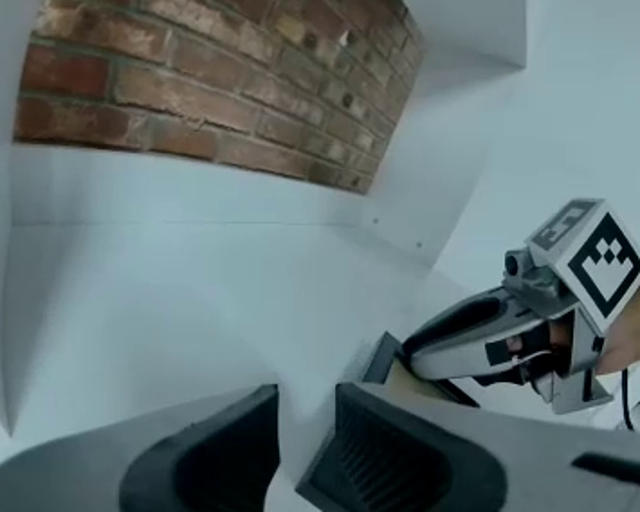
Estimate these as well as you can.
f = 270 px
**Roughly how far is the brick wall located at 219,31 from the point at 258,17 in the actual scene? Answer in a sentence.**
The real-world distance between the brick wall located at 219,31 and the point at 258,17 is approximately 7.6 centimetres.

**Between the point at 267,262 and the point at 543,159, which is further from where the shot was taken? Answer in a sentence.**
Seen from the camera, of the point at 543,159 and the point at 267,262 the further one is the point at 543,159.

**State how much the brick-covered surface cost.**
Can't tell from the photo

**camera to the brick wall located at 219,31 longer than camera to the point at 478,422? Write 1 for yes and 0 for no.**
1

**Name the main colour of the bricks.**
Reddish brown

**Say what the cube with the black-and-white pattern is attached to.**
The patterned cube is mounted on the hand-held gripper at the right.

